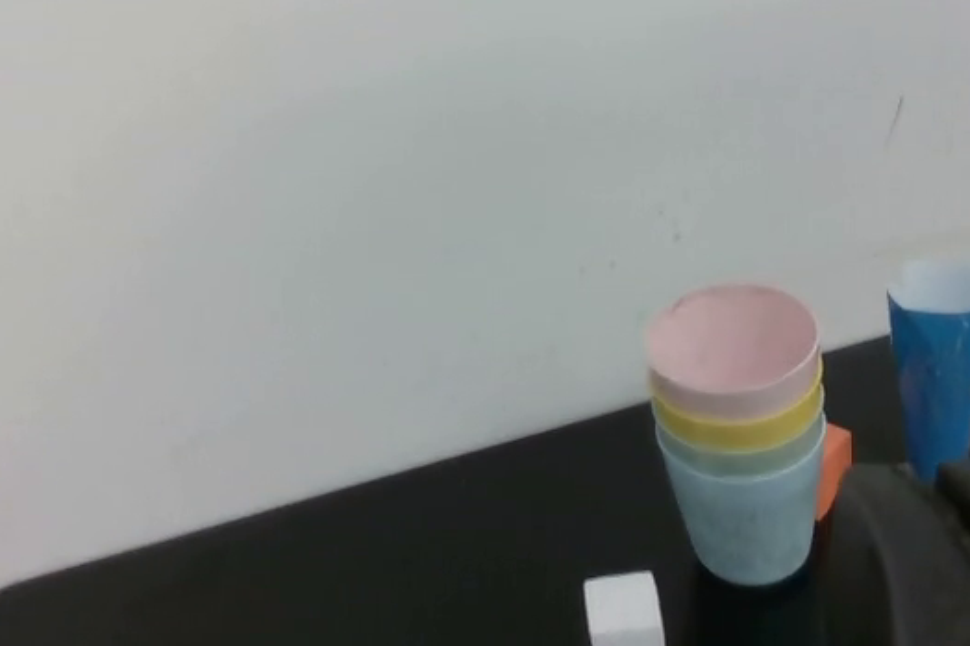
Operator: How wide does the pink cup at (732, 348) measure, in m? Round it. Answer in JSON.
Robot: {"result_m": 0.08}
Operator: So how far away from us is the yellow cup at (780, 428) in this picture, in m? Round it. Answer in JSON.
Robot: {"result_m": 0.51}
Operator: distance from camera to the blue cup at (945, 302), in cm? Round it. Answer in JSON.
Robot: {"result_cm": 58}
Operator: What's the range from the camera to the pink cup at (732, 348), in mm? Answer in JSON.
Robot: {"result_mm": 536}
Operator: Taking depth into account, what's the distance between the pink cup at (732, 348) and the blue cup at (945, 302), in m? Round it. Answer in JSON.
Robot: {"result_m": 0.13}
